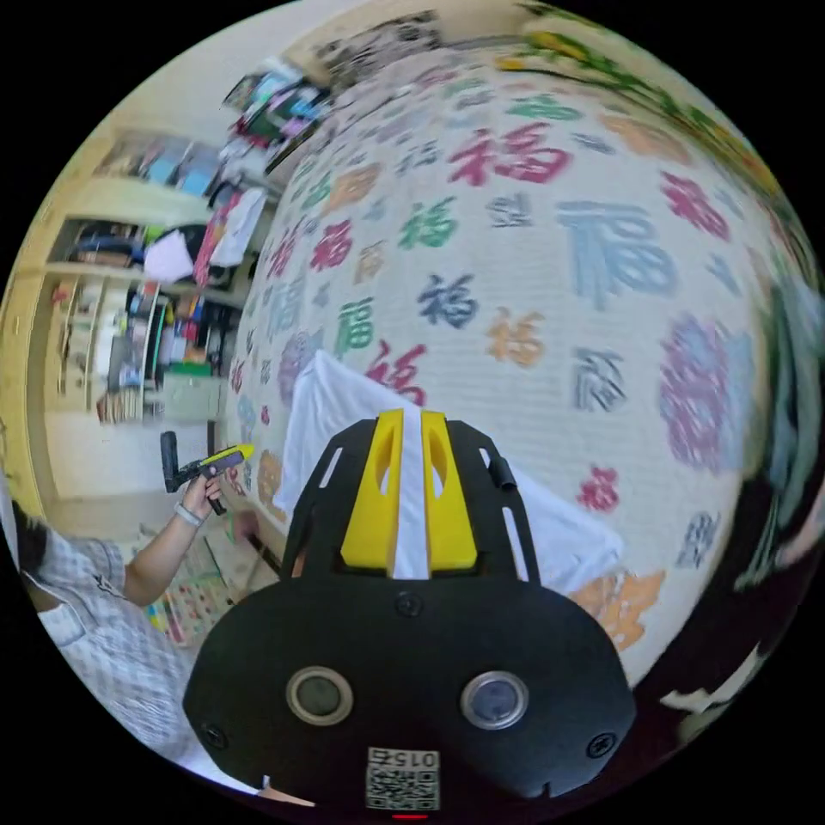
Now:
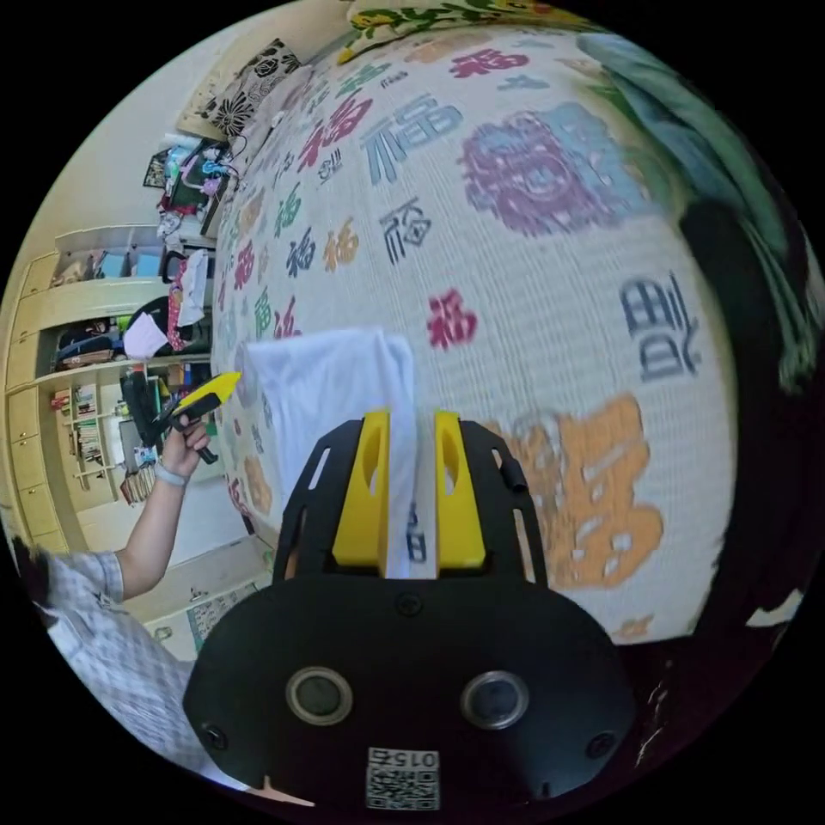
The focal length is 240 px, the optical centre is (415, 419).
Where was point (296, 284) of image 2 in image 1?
[432, 332]
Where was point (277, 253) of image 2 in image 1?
[401, 268]
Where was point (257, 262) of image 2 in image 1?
[357, 254]
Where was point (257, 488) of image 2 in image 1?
[274, 490]
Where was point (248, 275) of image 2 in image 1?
[337, 261]
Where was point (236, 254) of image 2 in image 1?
[320, 225]
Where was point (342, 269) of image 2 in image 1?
[511, 368]
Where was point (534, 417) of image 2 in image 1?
[614, 567]
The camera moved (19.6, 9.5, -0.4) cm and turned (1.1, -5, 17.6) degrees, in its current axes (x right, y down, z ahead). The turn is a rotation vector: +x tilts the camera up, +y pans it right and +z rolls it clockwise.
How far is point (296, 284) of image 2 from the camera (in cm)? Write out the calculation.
Match in image 1: (432, 332)
Lens distortion: too large to triangulate
Depth by eye ≈ 31.2 cm
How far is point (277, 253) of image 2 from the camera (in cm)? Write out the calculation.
Match in image 1: (401, 268)
Lens distortion: too large to triangulate
Depth by eye ≈ 34.5 cm
